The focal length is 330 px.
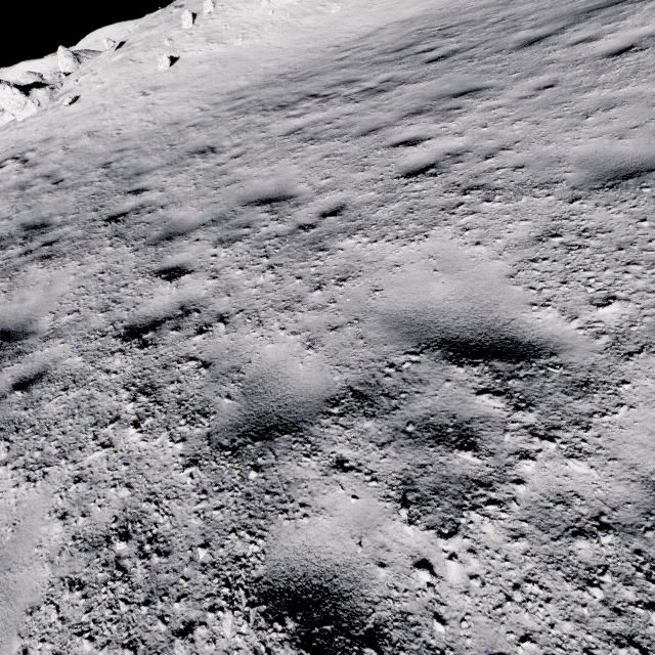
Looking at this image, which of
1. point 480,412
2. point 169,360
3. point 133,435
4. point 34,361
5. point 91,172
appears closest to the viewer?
point 480,412

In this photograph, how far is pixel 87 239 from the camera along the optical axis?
6.08 meters

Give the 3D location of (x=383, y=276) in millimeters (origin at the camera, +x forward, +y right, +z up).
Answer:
(3279, 559, 507)

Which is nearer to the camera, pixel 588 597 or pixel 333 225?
pixel 588 597

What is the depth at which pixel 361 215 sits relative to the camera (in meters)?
4.17

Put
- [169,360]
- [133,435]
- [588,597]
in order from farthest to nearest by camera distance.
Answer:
1. [169,360]
2. [133,435]
3. [588,597]

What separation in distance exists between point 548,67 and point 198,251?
6.71 m

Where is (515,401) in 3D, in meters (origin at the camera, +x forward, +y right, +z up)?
(2.13, 1.22, -0.48)

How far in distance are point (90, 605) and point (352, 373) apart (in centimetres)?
219

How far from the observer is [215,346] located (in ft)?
10.7

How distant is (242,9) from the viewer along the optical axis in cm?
1608

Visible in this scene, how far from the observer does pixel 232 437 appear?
8.23 ft

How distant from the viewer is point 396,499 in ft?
6.34

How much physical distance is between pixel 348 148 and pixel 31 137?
16.1 metres

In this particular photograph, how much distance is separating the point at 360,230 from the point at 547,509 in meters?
3.15

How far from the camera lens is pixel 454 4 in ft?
36.9

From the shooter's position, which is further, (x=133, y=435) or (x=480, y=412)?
(x=133, y=435)

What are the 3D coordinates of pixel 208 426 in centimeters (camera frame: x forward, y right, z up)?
(264, -96, -80)

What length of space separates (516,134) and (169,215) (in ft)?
18.5

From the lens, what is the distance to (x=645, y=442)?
5.86ft

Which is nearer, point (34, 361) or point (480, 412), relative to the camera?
point (480, 412)

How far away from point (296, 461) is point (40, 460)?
93.7 inches

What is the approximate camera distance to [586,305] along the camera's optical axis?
7.89ft
